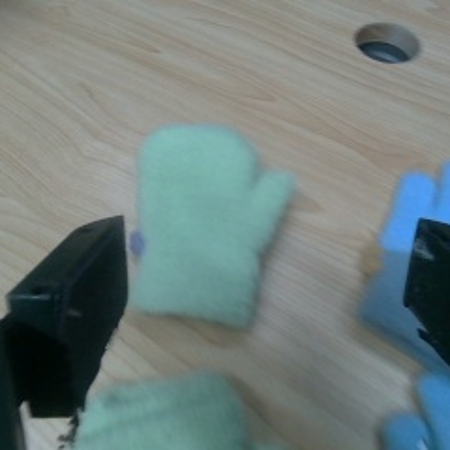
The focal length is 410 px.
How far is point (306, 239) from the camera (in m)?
0.224
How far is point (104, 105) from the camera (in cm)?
27.7
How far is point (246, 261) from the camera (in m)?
0.196
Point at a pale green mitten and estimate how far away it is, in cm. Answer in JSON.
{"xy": [214, 201], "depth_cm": 21.2}
